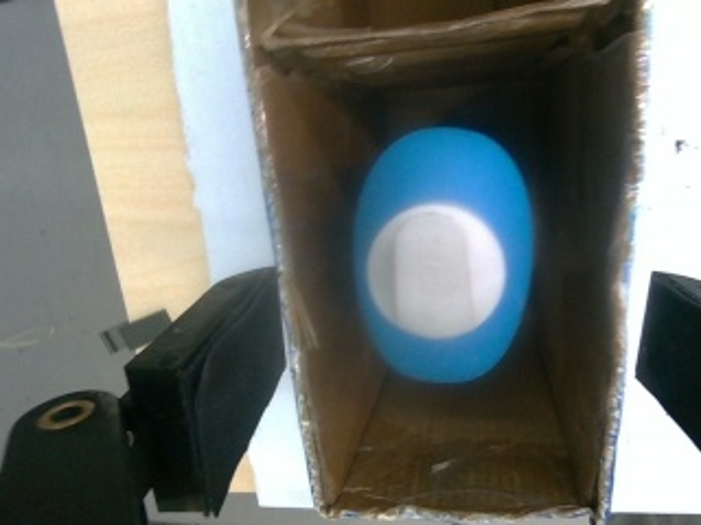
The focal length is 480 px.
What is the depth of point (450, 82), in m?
0.256
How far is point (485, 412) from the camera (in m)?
0.223
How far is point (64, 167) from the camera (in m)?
1.006
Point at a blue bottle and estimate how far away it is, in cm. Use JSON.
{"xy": [443, 270], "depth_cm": 10.6}
